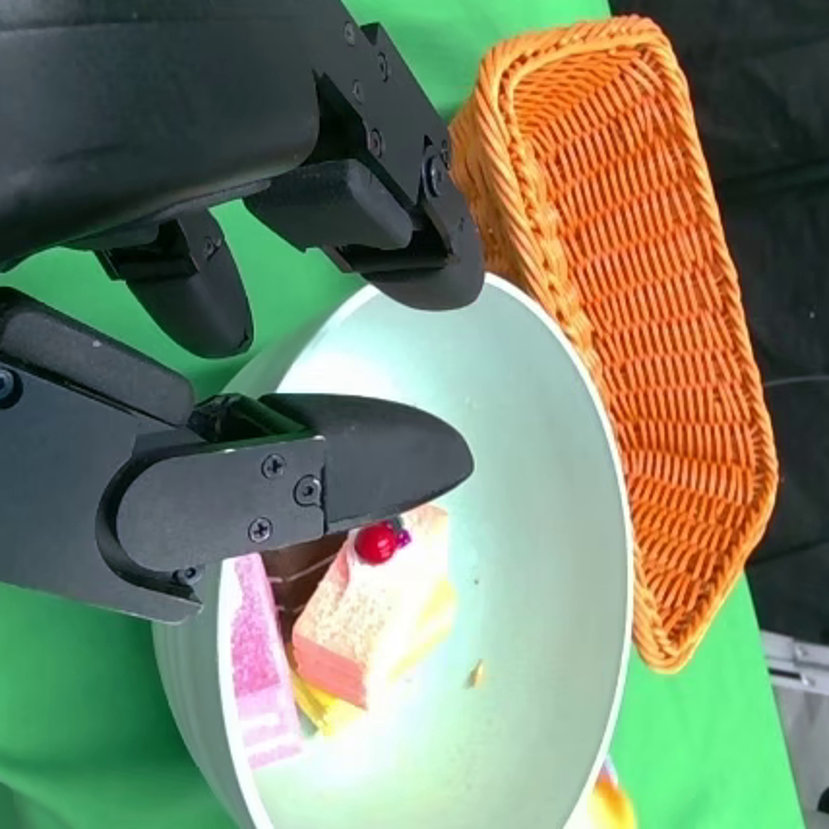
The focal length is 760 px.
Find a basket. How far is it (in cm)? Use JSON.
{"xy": [634, 248], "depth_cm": 45.3}
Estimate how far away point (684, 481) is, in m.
0.452
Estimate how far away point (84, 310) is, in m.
0.262
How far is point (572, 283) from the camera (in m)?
0.475
